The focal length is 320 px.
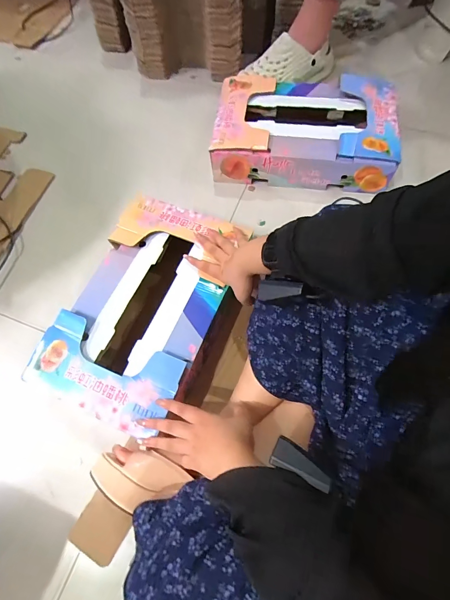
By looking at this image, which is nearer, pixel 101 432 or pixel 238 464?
pixel 238 464

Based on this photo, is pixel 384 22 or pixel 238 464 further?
pixel 384 22

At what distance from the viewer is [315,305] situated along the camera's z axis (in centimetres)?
45.3

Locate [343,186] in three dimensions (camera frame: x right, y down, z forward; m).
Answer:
(0.273, -0.263, 0.740)

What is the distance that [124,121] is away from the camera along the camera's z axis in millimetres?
1010

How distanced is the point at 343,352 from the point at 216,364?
252mm

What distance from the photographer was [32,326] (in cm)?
65.1

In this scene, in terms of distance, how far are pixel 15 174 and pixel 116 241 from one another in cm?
44.8

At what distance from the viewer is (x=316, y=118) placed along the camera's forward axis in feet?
2.49

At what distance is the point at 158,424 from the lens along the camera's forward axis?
0.47 meters

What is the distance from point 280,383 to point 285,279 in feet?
0.53

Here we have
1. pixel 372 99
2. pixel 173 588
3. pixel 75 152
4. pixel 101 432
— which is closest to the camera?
pixel 173 588

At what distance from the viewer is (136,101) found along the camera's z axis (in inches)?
37.33

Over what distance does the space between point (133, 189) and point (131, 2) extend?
20.69 inches

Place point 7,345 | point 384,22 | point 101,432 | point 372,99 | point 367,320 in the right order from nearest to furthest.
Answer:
point 367,320 → point 101,432 → point 7,345 → point 372,99 → point 384,22

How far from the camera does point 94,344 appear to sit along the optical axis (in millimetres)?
529

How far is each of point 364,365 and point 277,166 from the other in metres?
0.48

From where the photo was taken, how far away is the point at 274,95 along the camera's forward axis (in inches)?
29.05

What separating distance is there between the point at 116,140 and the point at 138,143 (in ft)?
0.26

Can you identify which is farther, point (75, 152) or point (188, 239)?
point (75, 152)

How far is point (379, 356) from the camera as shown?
42.5 centimetres

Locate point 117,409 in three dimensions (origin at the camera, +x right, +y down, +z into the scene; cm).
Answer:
(-16.3, 16.6, 48.7)

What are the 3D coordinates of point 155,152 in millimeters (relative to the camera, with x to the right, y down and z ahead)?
(-227, -484, 1053)
